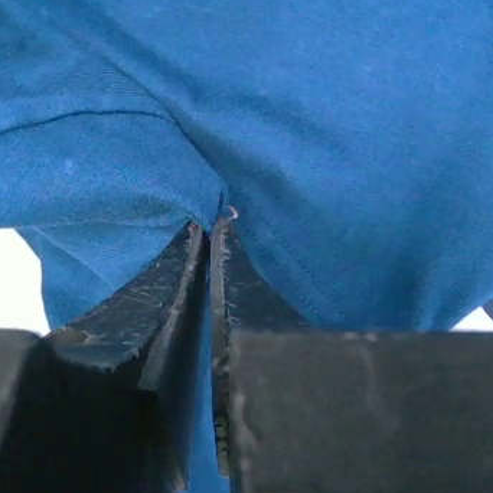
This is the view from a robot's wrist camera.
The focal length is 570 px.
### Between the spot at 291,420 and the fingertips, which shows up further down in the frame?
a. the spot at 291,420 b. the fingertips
a

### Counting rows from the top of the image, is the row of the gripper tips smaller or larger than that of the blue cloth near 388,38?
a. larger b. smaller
a

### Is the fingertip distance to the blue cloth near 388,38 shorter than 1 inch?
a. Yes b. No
b

